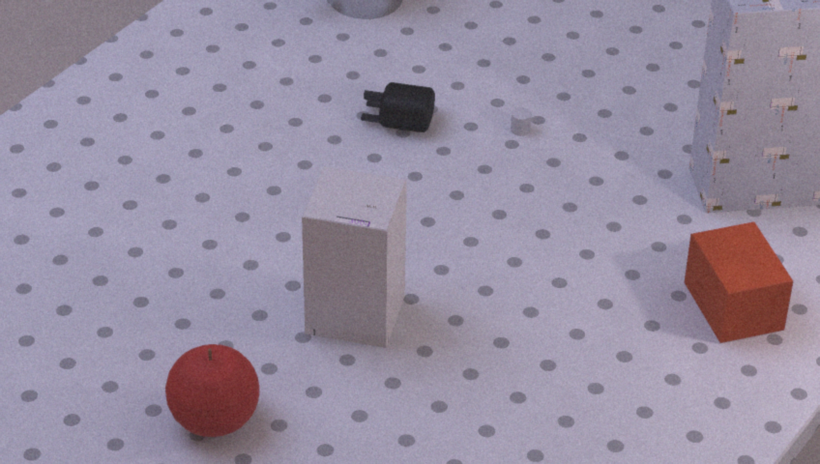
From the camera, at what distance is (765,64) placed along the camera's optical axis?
168.9 cm

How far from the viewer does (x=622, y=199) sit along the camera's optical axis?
5.911 feet

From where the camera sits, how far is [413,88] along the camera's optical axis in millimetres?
1864

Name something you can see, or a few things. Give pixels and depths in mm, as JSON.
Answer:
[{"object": "plug", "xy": [401, 106], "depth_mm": 1849}, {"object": "box", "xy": [354, 256], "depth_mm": 1598}]

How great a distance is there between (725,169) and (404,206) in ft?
1.002

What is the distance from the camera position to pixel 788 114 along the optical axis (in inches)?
67.99

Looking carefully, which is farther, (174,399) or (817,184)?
(817,184)

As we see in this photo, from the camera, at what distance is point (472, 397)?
1614 millimetres

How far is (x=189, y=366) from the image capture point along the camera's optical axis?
5.070 feet

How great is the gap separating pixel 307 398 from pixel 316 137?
332 mm

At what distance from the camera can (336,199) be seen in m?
1.599

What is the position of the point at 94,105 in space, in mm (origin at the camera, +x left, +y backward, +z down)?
(292, -1893, -117)

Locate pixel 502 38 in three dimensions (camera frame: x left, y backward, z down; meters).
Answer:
(-0.089, -1.984, -0.188)

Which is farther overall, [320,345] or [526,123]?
[526,123]

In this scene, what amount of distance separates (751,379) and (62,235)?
1.950 feet

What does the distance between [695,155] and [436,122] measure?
24.2cm

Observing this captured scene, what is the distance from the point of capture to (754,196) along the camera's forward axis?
1.783 meters

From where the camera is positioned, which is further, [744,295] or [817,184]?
[817,184]
